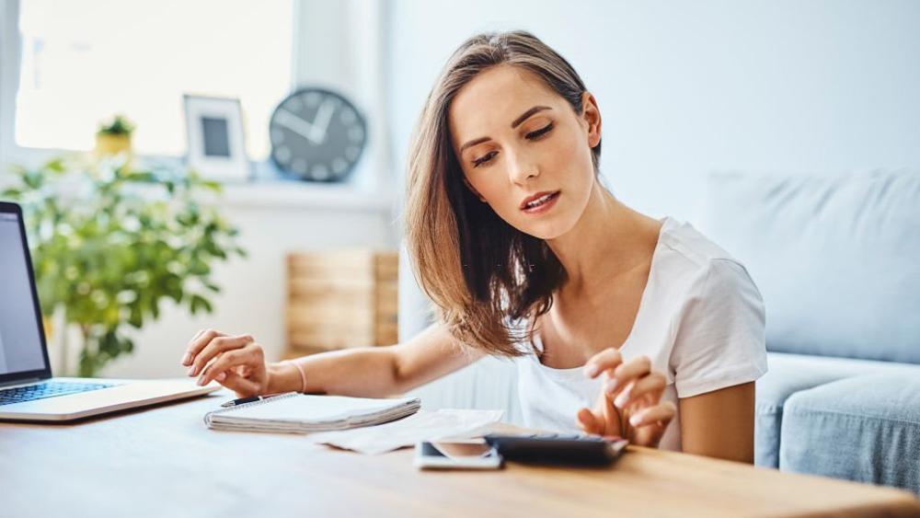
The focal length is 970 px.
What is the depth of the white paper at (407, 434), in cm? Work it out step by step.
Opposite edges: (319, 444), (503, 412)
Actual span parallel to the image plane: about 17.5 cm
Apparent span = sqrt((503 - 319)^2 + (444 - 412)^2) = 187 px
Depth = focal length * actual span / apparent span = 970 * 17.5 / 187 = 90.8 cm
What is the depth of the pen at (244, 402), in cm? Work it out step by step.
Opposite edges: (220, 405), (263, 397)
Actual span parallel to the image plane: about 4.9 cm
Apparent span = sqrt((263 - 220)^2 + (405 - 397)^2) = 44 px
Depth = focal length * actual span / apparent span = 970 * 4.9 / 44 = 108.0 cm
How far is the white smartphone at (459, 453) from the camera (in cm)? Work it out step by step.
Opposite edges: (415, 456), (502, 457)
Actual span parallel to the image plane: about 7.1 cm
Apparent span = sqrt((502 - 415)^2 + (457 - 456)^2) = 87 px
Depth = focal length * actual span / apparent span = 970 * 7.1 / 87 = 79.2 cm
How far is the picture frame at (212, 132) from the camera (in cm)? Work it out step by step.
Opposite edges: (216, 97), (216, 179)
Actual span parallel to the image plane: about 29.5 cm
Apparent span = 179 - 97 = 82 px
Depth = focal length * actual span / apparent span = 970 * 29.5 / 82 = 349.0 cm
